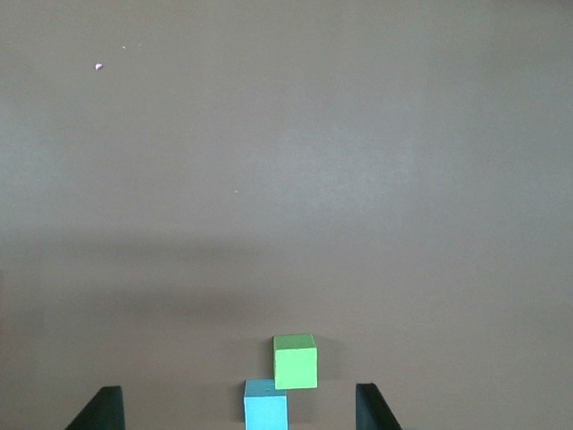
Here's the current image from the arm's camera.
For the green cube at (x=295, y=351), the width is 2 inches.
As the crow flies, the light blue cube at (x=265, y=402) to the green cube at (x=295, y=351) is 3 inches.
